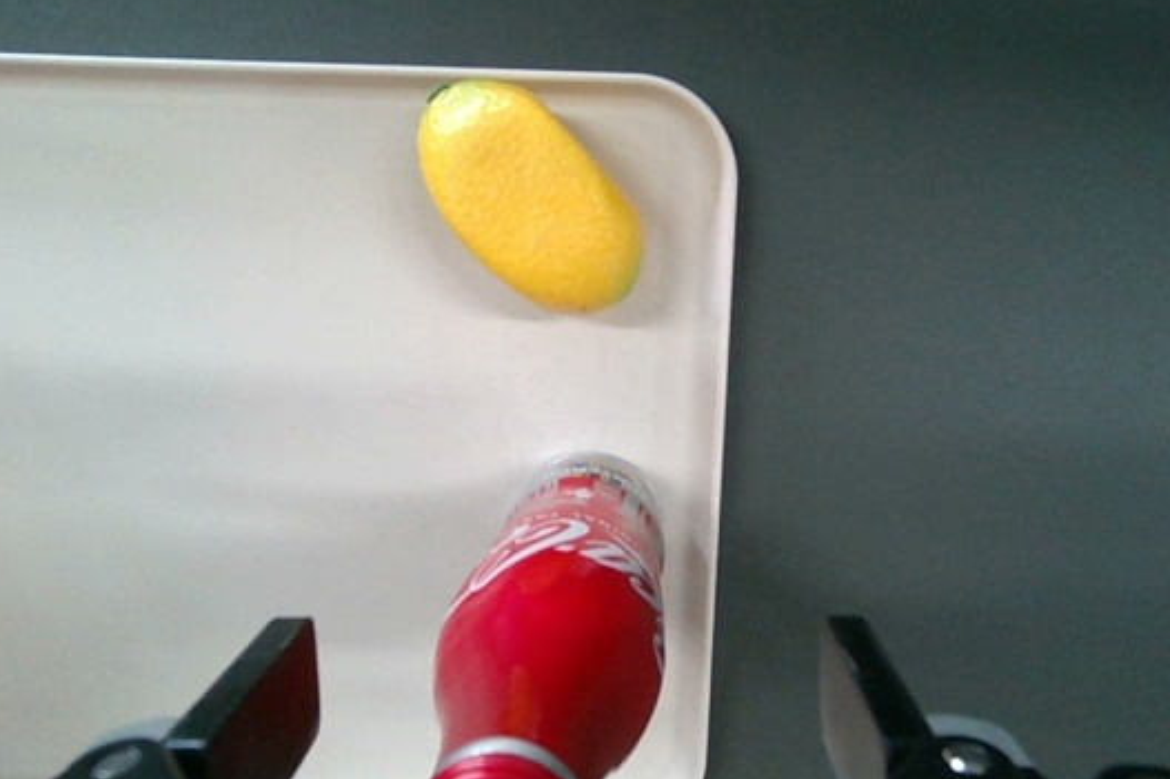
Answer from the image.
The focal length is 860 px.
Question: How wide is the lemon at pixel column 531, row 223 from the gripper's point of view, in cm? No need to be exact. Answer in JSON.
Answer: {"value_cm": 5}

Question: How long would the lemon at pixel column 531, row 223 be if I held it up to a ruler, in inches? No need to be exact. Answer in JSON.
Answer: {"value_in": 3}

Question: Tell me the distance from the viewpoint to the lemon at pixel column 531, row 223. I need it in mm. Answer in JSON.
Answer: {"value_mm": 251}

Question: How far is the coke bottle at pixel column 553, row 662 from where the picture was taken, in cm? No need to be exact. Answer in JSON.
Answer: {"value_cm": 16}

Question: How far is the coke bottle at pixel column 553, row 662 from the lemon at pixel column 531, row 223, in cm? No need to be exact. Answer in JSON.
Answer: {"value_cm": 13}

